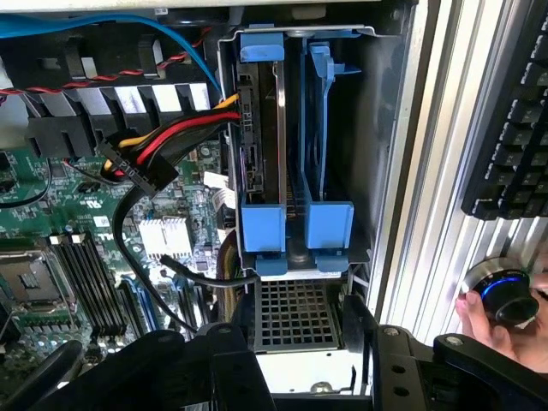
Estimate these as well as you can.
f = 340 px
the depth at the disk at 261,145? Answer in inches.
5.9 inches

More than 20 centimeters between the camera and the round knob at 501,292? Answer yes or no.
yes

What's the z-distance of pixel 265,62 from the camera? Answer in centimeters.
13.1 centimeters

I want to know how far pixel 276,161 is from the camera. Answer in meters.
0.155 meters

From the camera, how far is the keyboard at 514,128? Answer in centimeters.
27.6 centimeters

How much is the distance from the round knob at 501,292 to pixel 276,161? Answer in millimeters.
352 millimeters

